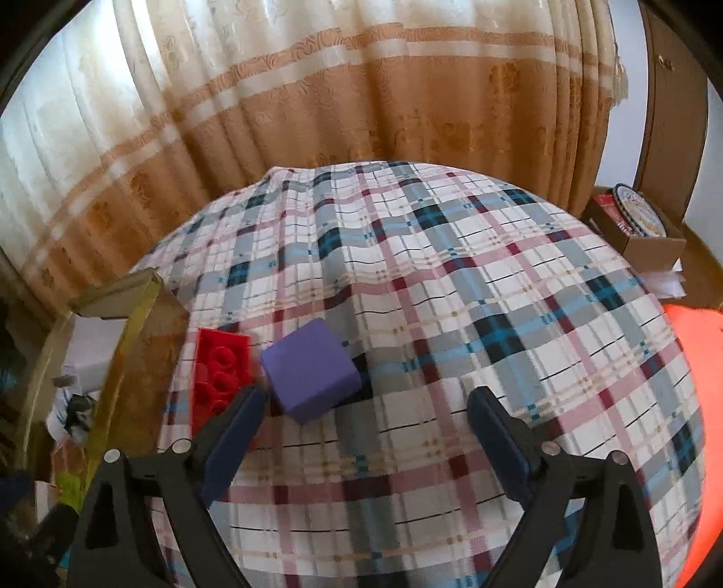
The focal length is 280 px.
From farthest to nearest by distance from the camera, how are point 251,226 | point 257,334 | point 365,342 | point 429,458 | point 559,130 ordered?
point 559,130 → point 251,226 → point 257,334 → point 365,342 → point 429,458

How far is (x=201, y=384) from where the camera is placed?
11.7cm

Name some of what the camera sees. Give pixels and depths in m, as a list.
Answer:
- purple cube (312,369): 0.120 m
- plaid tablecloth (452,317): 0.143 m
- red building brick (219,376): 0.125 m

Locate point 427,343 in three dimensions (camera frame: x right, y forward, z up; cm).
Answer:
(3.2, 13.8, -1.6)

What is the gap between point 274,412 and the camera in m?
0.133

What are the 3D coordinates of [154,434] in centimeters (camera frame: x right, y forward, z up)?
(-13.4, 12.6, -7.8)

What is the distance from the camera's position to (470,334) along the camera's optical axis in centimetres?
13.5

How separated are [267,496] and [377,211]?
208 millimetres

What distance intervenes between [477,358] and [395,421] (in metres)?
0.050

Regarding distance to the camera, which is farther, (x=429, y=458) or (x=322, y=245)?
(x=322, y=245)

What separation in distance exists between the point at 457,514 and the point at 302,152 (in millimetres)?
499

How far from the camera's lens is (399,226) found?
0.198 m

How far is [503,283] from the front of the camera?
0.146m

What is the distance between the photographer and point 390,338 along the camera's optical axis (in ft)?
0.476

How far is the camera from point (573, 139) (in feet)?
1.284

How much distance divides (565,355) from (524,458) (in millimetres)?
75

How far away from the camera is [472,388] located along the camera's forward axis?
11.8cm

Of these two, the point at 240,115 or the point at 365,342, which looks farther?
the point at 240,115
